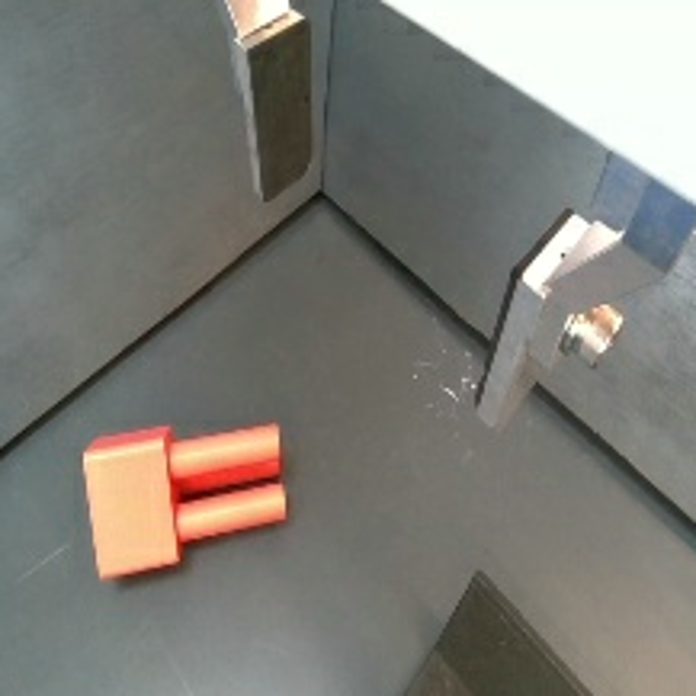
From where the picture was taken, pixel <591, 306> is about ten centimetres away.
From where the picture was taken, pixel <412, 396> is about thirty-four centimetres away.
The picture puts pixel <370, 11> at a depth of forty-one centimetres.
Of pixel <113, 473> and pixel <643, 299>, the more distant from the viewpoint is pixel <643, 299>.
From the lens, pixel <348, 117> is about forty-two centimetres away.
